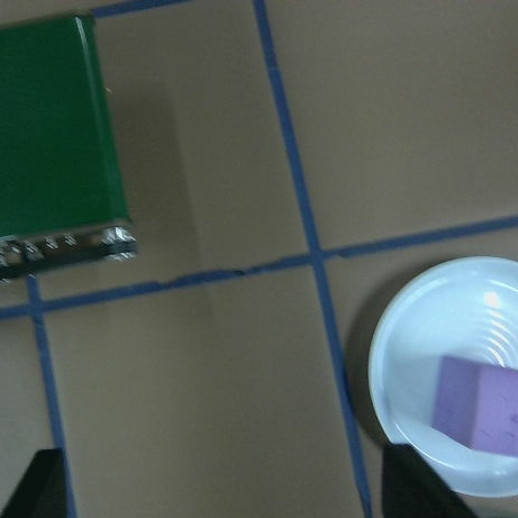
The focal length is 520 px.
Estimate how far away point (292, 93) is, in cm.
44.5
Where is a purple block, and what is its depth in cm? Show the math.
Position in the image: (487, 403)
Edge pixels: (481, 450), (498, 366)
Size in the image = √((498 - 481)² + (450 - 366)²) = 86 px
Physical size ≈ 6.2 cm
Depth = focal length · physical size / size in the image = 520 · 6.2 / 86 = 37.5 cm
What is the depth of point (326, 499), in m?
0.428
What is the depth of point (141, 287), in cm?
44.1
